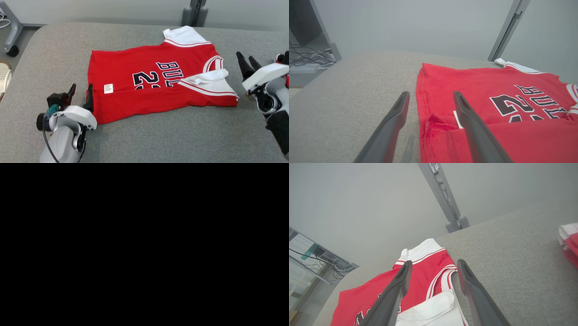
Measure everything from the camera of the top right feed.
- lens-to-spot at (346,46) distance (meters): 0.66
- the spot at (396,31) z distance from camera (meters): 0.58
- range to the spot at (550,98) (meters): 0.23
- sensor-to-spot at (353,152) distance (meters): 0.13
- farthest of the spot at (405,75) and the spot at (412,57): spot at (412,57)
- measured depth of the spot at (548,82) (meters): 0.28
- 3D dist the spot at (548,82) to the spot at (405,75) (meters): 0.37
